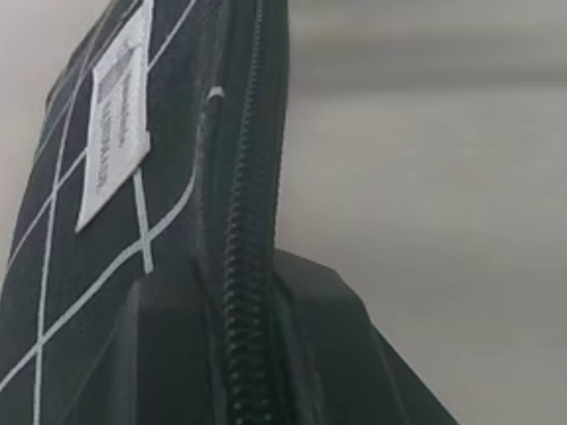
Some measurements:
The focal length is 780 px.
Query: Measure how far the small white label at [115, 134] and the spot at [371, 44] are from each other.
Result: I'd say 14 centimetres.
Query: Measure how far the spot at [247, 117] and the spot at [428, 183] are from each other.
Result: I'd say 12 centimetres.
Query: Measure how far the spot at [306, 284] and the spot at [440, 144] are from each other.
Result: I'd say 15 centimetres.
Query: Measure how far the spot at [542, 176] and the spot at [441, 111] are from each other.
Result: I'd say 4 centimetres.
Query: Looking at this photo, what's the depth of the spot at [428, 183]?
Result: Estimated at 21 centimetres.
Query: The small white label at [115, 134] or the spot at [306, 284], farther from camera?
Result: The small white label at [115, 134] is further.
